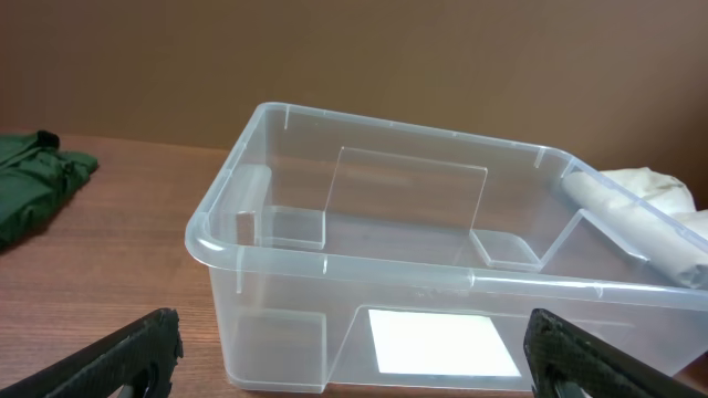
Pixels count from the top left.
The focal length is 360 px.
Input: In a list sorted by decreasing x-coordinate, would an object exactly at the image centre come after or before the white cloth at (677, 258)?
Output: After
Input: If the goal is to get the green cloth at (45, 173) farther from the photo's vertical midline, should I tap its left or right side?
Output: Right
